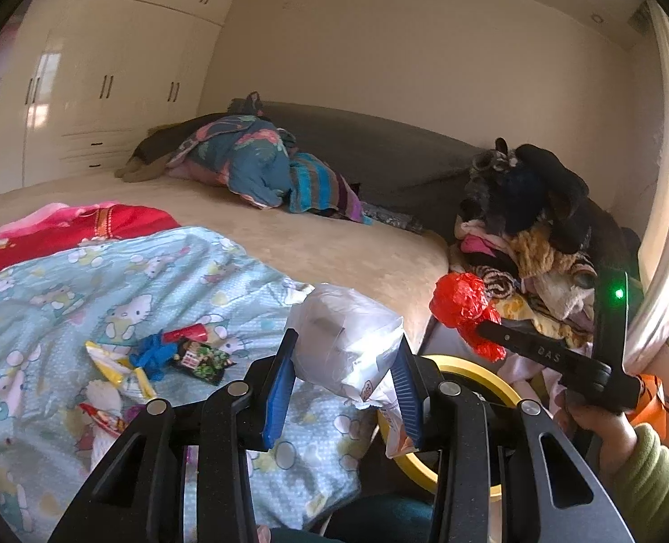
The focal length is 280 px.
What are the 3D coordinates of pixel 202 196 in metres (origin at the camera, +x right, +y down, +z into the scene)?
(-0.600, -0.340, 1.125)

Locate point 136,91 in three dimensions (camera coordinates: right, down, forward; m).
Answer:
(-1.891, -1.705, 1.696)

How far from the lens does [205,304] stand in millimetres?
417

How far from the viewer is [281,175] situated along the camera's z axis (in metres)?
1.15

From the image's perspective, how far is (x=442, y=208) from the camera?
4.942 feet

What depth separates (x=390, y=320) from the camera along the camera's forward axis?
114mm

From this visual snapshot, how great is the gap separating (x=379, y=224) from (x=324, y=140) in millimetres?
810

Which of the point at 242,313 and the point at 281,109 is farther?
the point at 281,109

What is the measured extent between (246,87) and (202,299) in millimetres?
2588

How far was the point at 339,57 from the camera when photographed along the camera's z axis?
1725 millimetres

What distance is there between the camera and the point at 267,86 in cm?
205.4

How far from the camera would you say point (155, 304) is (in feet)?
1.25

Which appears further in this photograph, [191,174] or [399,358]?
[191,174]

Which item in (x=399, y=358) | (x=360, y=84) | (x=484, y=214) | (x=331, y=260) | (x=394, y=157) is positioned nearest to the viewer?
(x=399, y=358)

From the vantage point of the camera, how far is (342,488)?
0.24 metres

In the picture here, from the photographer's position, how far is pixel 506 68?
4.101ft

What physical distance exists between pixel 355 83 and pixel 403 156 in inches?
31.05

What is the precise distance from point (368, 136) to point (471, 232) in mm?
987

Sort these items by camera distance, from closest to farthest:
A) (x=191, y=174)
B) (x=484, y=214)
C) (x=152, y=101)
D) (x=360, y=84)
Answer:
(x=484, y=214), (x=191, y=174), (x=360, y=84), (x=152, y=101)

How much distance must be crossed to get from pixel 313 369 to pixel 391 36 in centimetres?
235.0

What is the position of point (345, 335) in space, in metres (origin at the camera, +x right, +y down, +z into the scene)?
(0.004, 0.025, 0.105)

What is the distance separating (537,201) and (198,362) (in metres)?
1.19
